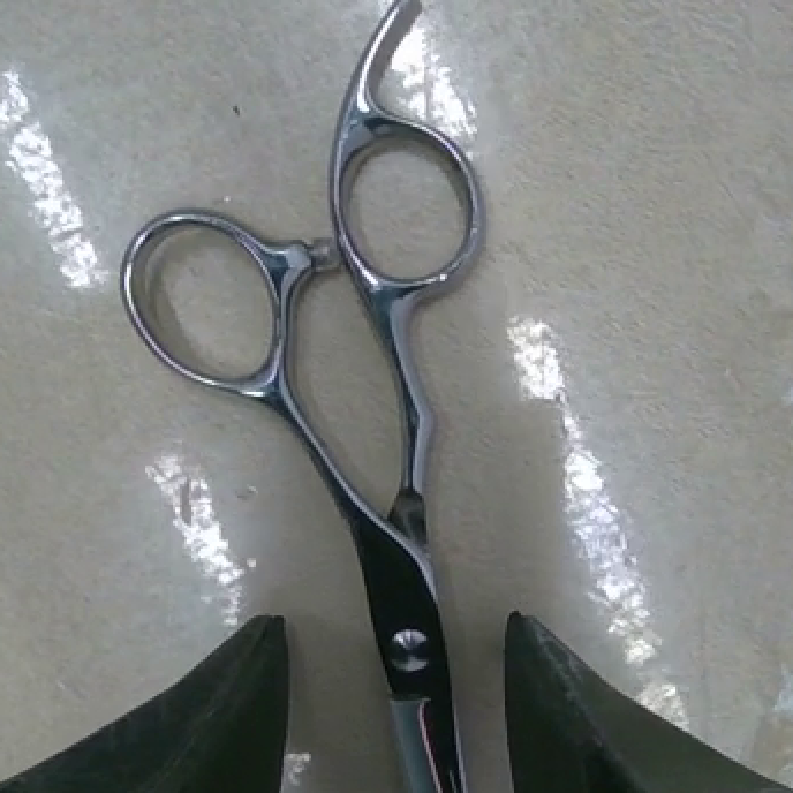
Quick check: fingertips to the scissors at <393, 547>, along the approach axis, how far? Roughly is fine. About 1 cm along the axis.
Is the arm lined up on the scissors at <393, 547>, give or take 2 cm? yes
